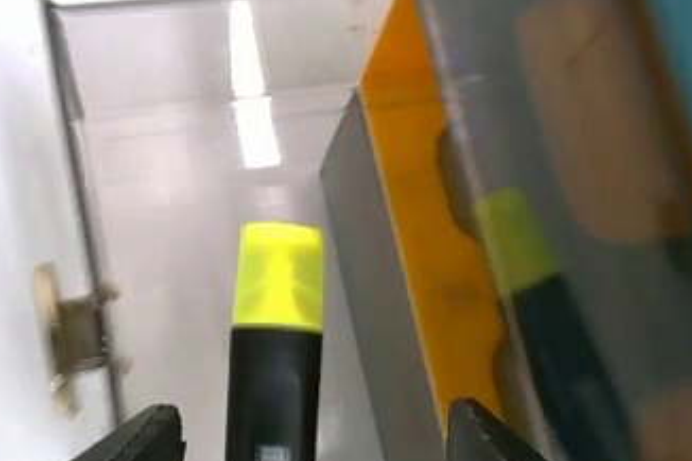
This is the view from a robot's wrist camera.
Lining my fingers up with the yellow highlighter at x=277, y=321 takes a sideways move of 14 mm to the left.
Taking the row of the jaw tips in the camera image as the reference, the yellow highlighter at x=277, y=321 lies above it.
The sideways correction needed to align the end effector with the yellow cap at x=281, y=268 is 13 mm to the left.
